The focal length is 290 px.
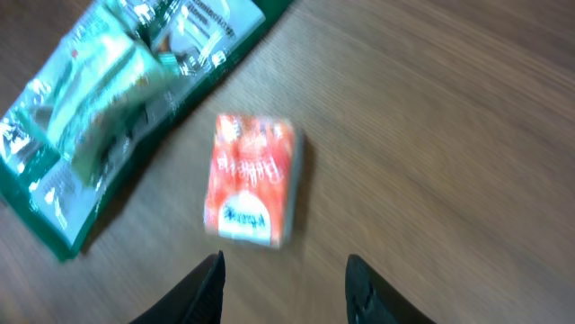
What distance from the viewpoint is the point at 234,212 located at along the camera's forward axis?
0.176 m

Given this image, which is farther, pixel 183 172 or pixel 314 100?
pixel 183 172

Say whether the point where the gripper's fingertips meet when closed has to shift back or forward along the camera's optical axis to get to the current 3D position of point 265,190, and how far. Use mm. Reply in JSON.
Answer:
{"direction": "forward", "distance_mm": 78}

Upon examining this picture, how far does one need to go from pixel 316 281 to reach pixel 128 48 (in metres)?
0.194

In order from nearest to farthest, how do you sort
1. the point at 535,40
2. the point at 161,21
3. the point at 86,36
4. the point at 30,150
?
the point at 535,40 → the point at 86,36 → the point at 161,21 → the point at 30,150

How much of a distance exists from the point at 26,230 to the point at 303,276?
0.835 ft

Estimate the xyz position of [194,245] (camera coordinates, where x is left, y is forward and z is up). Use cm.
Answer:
(6.6, 21.2, -6.1)

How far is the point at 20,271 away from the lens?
0.257m

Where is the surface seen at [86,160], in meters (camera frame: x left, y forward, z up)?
(0.142, 0.207, 0.001)

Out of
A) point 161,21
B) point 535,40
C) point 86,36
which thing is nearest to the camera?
point 535,40

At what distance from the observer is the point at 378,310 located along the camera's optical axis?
0.064 metres

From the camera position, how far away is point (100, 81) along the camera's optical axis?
0.188 metres

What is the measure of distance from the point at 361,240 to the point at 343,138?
2.59 inches

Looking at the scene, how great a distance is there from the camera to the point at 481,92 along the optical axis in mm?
171

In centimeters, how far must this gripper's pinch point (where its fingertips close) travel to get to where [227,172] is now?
9.5

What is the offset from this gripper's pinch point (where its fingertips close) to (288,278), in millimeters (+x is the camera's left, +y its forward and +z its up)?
(-3, 97, -42)

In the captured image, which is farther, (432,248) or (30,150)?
(30,150)

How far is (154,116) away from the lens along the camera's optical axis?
0.212 meters

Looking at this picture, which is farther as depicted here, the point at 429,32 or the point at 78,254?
the point at 78,254

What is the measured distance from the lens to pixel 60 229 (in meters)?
0.233

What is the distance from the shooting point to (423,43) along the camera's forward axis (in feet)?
0.597

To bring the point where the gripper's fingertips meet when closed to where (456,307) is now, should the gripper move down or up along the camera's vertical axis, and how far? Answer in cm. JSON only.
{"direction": "down", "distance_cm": 4.8}

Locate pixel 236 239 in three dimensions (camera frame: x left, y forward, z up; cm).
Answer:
(3.3, 20.4, -5.5)

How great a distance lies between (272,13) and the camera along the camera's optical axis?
0.204 m

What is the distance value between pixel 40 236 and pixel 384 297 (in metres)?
0.278

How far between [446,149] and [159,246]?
0.210 meters

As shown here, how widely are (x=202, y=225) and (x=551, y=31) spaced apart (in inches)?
9.74
